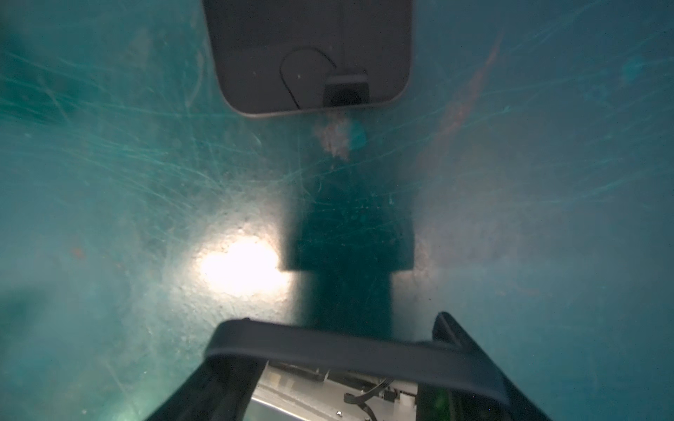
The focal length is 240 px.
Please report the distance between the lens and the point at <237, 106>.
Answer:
92 millimeters
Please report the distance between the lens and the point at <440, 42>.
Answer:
86 millimeters
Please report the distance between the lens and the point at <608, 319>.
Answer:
122 millimeters
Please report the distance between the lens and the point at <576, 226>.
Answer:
107 millimeters
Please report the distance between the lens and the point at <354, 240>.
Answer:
109 millimeters
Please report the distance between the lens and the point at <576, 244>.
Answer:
109 millimeters
